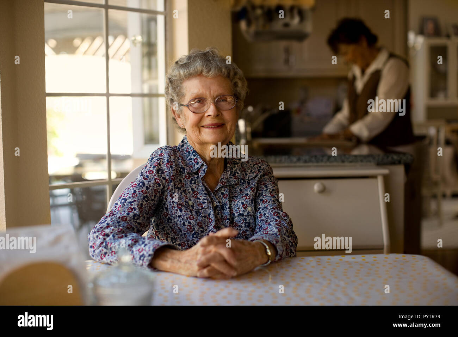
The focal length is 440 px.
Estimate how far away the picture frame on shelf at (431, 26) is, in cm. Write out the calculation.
Edges: (419, 27), (440, 27)
Real size: about 31.4 cm
Size in the image = 440 - 419 = 21 px
Depth = focal length * real size / size in the image = 440 * 31.4 / 21 = 657.9 cm
